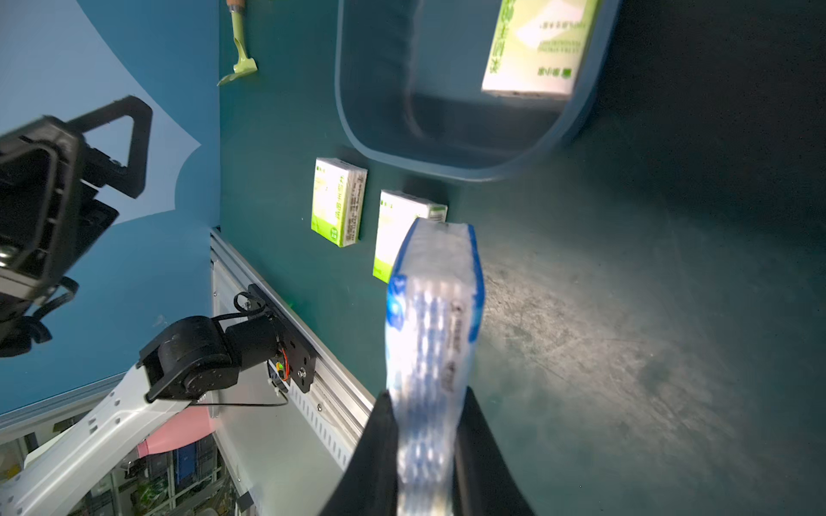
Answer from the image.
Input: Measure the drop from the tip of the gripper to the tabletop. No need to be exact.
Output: ~134 millimeters.
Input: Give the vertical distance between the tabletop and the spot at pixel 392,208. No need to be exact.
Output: ~27 millimeters.
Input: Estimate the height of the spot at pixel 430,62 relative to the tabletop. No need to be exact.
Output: ~0 millimeters.
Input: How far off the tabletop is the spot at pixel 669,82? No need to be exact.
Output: ~0 millimeters.
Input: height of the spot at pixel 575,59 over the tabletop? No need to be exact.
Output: ~27 millimeters.
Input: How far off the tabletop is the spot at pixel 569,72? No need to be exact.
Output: ~27 millimeters.
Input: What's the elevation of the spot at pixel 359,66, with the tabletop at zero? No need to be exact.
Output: ~54 millimeters.
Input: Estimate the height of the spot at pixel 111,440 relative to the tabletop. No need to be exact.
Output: ~190 millimeters.
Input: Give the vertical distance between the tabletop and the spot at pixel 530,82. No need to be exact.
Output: ~28 millimeters.
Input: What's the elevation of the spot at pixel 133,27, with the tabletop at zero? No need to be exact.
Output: ~99 millimeters.
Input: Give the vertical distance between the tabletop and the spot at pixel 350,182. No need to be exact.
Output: ~22 millimeters.
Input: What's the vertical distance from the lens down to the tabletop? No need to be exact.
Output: ~201 millimeters.
